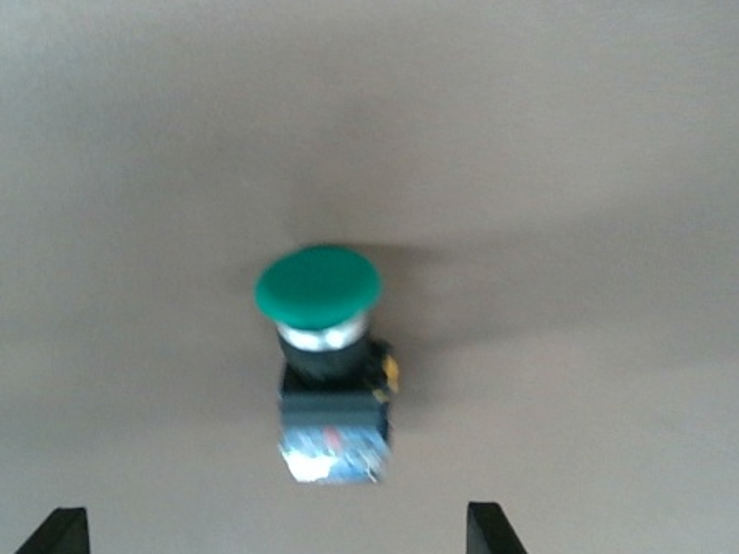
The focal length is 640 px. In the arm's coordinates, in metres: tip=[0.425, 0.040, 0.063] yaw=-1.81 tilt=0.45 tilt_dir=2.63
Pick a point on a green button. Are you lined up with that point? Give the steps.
Green button: pixel (314, 287)
Going straight down, the gripper lands at: (307, 400)
Gap right in the picture ≈ 0.002 m
Gap up in the picture ≈ 0.039 m
Picture right, in the arm's axes = (cos(yaw), sin(yaw)) = (cos(-1.81), sin(-1.81)) = (-0.237, -0.972)
Picture up, in the arm's axes = (-sin(yaw), cos(yaw)) = (0.972, -0.237)
Move = gap right × picture right + gap up × picture up = 0.002 × (-0.237, -0.972) + 0.039 × (0.972, -0.237) = (0.037, -0.011) m
Goal = tip + move = (0.425, 0.040) + (0.037, -0.011) = (0.462, 0.029) m
Distance to move = √(0.037² + (-0.011)²) = 0.039 m
Lined up (within 0.02 m)? 0.039 ≥ 0.02, so no
